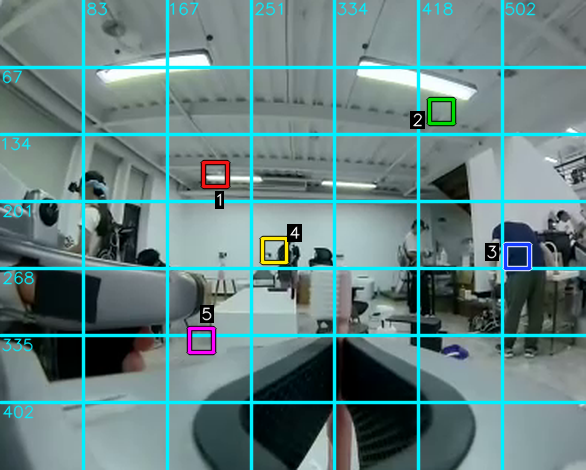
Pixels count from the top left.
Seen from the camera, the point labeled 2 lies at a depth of 2.33 metres.
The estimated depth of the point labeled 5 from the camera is 2.81 metres.
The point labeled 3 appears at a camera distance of 1.49 metres.
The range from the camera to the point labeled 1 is 4.80 metres.
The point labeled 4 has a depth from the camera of 4.91 metres.
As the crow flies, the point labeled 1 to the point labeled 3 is 5.22 metres.
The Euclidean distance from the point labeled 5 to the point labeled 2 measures 4.33 metres.
